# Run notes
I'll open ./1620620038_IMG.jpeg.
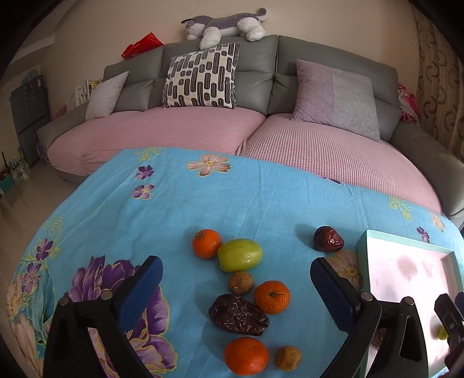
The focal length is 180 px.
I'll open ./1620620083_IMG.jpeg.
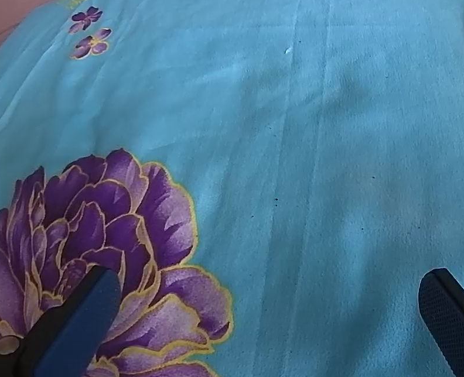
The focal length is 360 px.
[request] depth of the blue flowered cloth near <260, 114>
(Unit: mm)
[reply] 198 millimetres
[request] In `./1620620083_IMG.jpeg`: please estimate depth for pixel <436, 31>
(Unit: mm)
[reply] 197 millimetres
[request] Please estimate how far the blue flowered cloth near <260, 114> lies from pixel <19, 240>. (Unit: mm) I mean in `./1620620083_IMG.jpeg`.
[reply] 165 millimetres
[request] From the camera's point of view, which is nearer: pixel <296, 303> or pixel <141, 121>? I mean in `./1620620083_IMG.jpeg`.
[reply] Pixel <296, 303>
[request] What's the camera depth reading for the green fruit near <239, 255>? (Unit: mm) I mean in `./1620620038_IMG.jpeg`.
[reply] 181 millimetres
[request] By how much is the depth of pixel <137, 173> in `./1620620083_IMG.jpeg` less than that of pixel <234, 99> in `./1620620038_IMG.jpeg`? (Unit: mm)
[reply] 532 millimetres
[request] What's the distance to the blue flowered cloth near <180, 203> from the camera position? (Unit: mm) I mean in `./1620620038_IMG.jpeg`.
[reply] 269 millimetres
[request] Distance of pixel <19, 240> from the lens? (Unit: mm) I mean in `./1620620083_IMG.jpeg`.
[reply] 192 millimetres
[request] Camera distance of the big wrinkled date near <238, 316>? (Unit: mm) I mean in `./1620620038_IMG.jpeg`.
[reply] 134 millimetres
